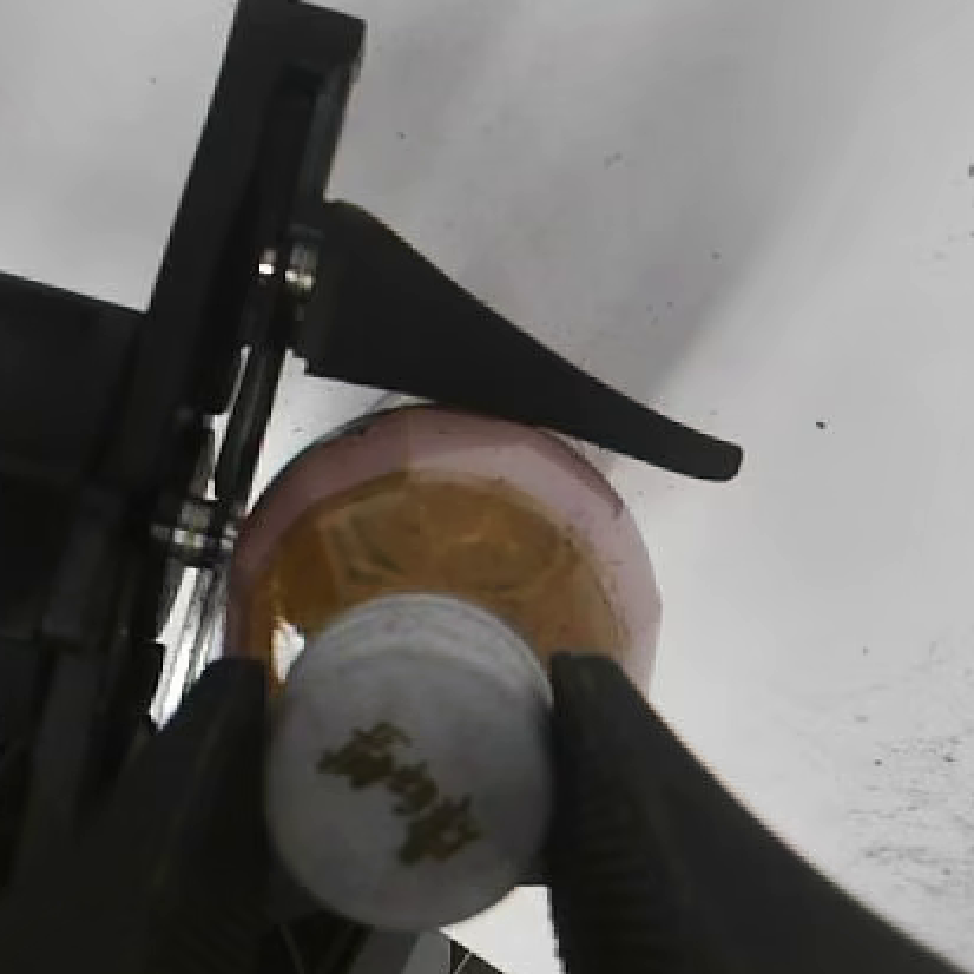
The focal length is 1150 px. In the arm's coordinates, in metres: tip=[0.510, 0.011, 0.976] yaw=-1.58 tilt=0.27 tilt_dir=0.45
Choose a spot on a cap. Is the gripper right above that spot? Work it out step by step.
Cap: at (402, 758)
Spot straight below the gripper: (414, 746)
Gap right in the picture ≈ 0.000 m
Gap up in the picture ≈ 0.003 m
Picture right, in the arm's axes = (cos(yaw), sin(yaw)) = (cos(-1.58), sin(-1.58)) = (-0.009, -1.000)
Picture up, in the arm's axes = (-sin(yaw), cos(yaw)) = (1.000, -0.009)
Move = gap right × picture right + gap up × picture up = 0.000 × (-0.009, -1.000) + 0.003 × (1.000, -0.009) = (0.003, 0.000) m
Goal = tip + move = (0.510, 0.011) + (0.003, 0.000) = (0.513, 0.011) m
Length of the move = √(0.003² + 0.000²) = 0.003 m
Lined up (within 0.02 m)? 0.003 < 0.02, so yes
